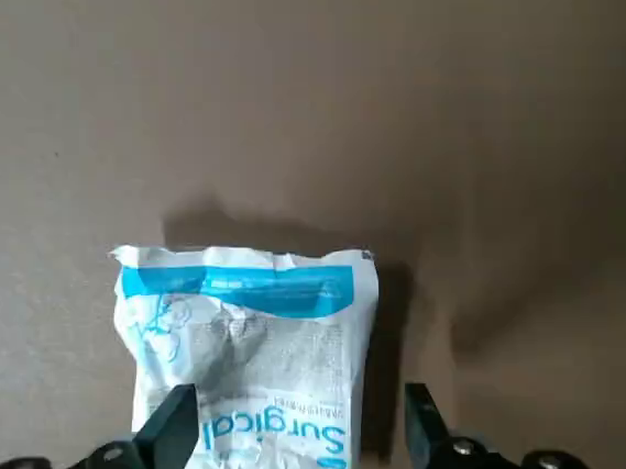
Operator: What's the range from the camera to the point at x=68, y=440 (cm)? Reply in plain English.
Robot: Measured from the camera, the point at x=68, y=440 is 19.1 cm away.
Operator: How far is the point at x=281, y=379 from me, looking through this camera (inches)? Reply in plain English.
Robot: The camera is separated from the point at x=281, y=379 by 5.7 in.
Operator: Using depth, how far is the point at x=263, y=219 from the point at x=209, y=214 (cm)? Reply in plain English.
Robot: Going straight from the point at x=263, y=219 to the point at x=209, y=214 covers 2.0 cm.
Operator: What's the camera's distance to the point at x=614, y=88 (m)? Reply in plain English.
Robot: From the lens, the point at x=614, y=88 is about 0.139 m away.
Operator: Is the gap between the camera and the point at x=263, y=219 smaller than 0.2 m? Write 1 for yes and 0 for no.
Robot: 1
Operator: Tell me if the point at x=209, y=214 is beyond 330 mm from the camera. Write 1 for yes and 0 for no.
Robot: 0
